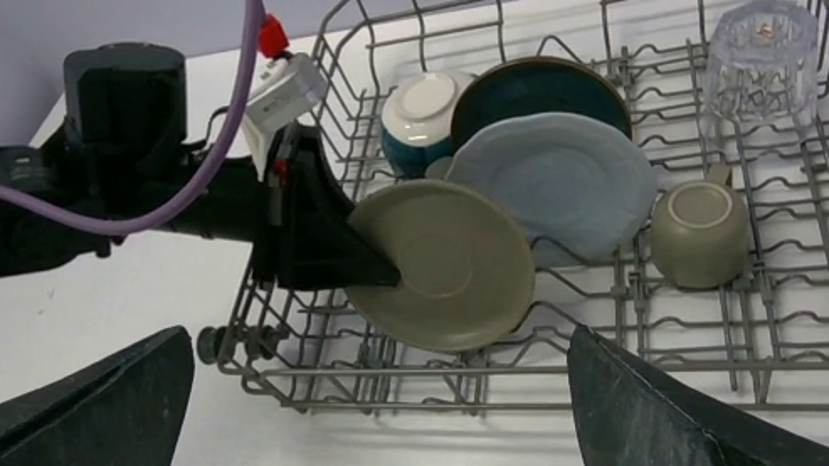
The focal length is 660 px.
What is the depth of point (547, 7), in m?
0.706
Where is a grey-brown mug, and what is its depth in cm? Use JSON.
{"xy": [702, 217], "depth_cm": 43.5}
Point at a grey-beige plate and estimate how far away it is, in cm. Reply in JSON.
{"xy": [459, 251], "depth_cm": 46.1}
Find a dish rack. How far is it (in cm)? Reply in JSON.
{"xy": [818, 330], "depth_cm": 43.0}
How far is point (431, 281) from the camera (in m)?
0.482
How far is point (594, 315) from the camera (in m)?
0.492
